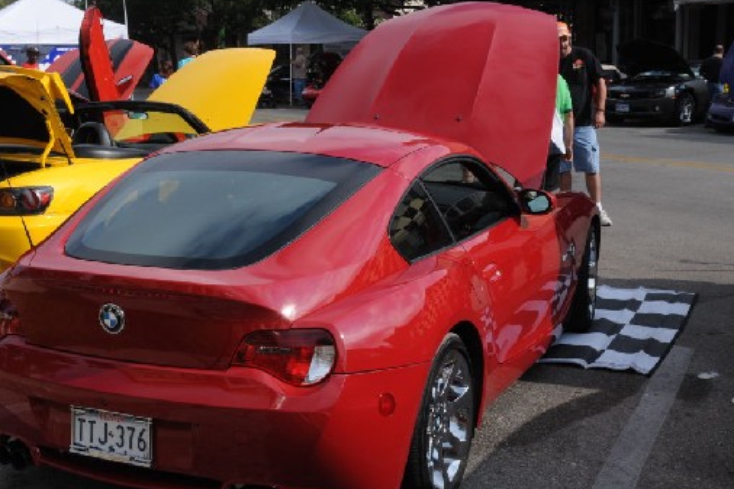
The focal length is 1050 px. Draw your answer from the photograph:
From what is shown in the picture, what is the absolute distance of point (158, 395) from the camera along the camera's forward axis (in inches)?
127

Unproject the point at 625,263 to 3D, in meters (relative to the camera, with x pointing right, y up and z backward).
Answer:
(2.03, -0.15, -8.26)

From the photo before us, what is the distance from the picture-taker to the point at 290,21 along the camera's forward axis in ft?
104

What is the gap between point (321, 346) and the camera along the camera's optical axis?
3238 millimetres

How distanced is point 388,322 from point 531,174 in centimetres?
385

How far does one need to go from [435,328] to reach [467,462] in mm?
857

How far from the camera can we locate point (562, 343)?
5953mm

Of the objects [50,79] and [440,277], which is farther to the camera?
[50,79]

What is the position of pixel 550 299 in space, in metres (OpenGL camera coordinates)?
(0.89, -0.27, -5.10)

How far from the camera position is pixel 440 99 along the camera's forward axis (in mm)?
6928

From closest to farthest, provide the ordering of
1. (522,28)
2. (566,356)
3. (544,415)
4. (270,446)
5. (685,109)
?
(270,446) → (544,415) → (566,356) → (522,28) → (685,109)

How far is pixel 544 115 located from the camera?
7016 mm

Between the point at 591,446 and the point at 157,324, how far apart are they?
209 centimetres

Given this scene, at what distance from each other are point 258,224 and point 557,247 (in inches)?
79.8

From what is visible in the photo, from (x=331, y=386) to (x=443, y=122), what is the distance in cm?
389

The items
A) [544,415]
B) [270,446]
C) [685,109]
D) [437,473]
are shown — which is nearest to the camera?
[270,446]

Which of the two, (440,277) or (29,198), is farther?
(29,198)

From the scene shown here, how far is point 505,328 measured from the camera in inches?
173

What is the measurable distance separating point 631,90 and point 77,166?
17.1 metres

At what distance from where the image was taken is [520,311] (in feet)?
15.1

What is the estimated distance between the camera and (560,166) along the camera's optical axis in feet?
31.1

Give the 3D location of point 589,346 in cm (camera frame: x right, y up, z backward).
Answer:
(124, -57, -588)
